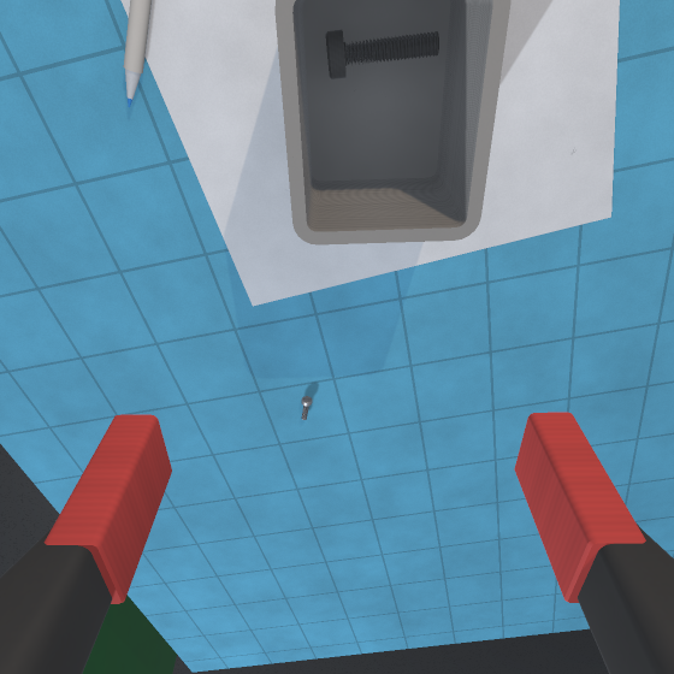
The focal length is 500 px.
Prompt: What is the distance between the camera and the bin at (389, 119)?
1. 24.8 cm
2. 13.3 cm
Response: 1. 24.8 cm

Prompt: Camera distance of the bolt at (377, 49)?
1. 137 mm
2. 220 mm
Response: 2. 220 mm

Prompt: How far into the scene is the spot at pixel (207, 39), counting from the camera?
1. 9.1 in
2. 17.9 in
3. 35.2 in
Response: 1. 9.1 in

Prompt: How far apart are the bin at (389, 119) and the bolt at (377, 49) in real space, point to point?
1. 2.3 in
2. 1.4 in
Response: 2. 1.4 in

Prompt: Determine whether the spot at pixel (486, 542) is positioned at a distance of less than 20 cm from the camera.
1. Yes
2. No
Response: 2. No

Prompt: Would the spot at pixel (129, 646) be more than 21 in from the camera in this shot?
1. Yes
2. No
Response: 1. Yes

